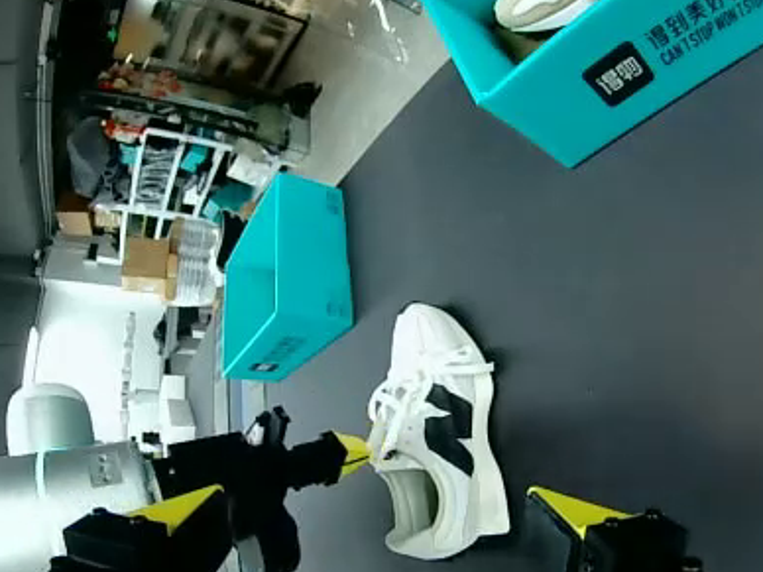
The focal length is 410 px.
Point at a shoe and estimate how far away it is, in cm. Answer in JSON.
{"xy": [435, 460], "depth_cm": 38.0}
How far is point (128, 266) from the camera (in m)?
2.493
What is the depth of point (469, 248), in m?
0.484
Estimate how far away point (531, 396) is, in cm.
39.0
